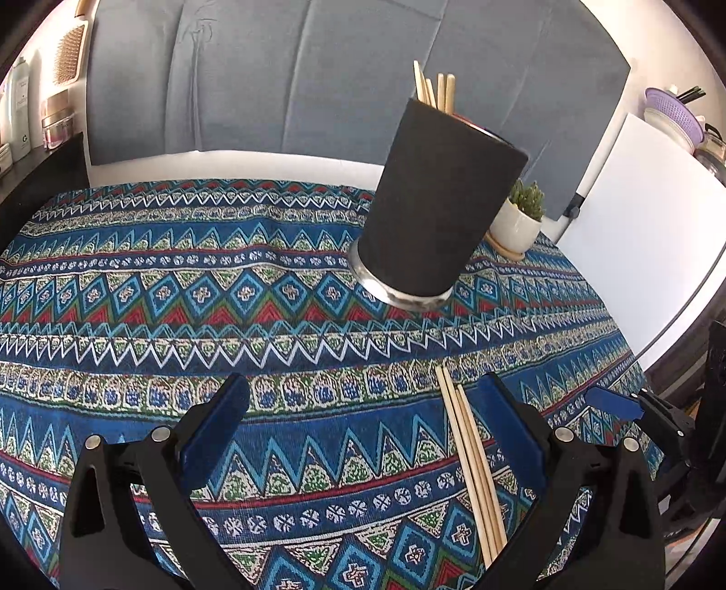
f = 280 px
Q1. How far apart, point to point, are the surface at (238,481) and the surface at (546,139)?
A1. Around 0.775 meters, point to point.

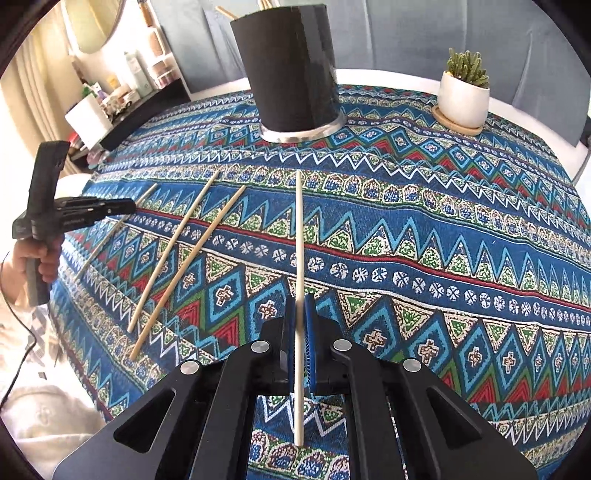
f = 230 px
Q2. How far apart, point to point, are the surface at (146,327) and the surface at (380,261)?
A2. Around 0.193 meters, point to point.

